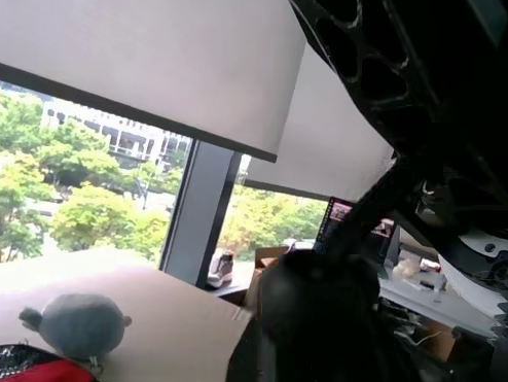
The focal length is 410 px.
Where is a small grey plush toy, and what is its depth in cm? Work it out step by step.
Position in the image: (78, 324)
Edges: (52, 301), (113, 348)
Apparent size = sqrt((113 - 52)^2 + (348 - 301)^2) = 77 px
Real size: about 7.7 cm
Distance from the camera = focal length * real size / apparent size = 410 * 7.7 / 77 = 41.0 cm
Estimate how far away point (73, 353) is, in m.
0.388
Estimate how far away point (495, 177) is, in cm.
7.9
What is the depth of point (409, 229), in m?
0.127
